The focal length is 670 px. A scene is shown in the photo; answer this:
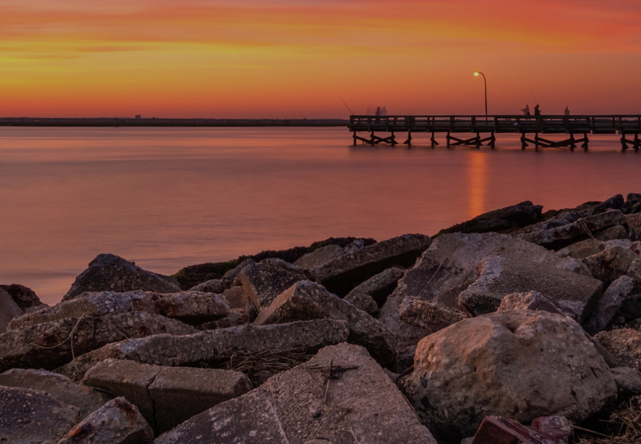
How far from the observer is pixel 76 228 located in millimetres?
18421

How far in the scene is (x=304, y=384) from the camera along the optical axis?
313 cm

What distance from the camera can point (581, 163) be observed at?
1423 inches

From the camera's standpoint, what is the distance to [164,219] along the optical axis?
19.9 metres

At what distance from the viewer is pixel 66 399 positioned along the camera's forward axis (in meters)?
3.31

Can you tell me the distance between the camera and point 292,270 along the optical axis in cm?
617

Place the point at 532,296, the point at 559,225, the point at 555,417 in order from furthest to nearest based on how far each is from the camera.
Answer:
the point at 559,225 → the point at 532,296 → the point at 555,417

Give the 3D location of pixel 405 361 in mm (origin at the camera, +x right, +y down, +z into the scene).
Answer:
(513, 839, 4017)

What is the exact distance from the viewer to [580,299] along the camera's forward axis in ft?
14.3

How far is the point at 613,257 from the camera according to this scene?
5261 mm

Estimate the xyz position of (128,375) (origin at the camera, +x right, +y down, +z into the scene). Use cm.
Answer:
(-95, 75, 329)

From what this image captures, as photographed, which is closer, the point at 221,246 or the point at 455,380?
the point at 455,380

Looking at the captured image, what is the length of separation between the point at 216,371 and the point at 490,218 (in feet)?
24.3

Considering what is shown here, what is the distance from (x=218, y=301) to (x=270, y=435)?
6.08 feet

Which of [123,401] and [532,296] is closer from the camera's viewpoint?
[123,401]

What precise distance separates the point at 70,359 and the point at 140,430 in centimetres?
138

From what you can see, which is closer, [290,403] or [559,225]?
[290,403]

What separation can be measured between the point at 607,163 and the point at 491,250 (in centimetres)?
3298

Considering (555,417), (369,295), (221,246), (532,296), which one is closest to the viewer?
(555,417)

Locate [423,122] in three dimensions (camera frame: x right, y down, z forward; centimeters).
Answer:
(751, -722, 4855)

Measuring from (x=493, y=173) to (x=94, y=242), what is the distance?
2078cm

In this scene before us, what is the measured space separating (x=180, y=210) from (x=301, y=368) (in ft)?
64.1

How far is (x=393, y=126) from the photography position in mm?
50750
